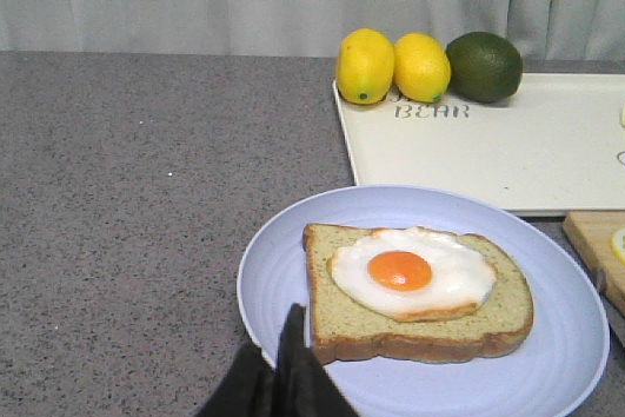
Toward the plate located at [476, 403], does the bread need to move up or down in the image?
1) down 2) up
1
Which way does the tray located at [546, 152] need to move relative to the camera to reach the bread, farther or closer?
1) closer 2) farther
1
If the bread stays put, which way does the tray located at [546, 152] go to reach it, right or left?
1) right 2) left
2
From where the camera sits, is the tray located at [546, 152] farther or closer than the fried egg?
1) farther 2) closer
1
